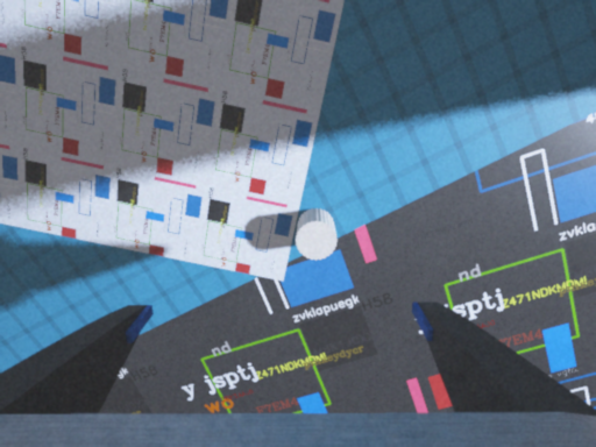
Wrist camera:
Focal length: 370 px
tool tip to the sheet of paper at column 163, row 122 along axis ... 0.116 m
the sheet of paper side-to-side offset from the fingertips ... Left by 0.081 m
finger-to-cap gap ... 0.086 m
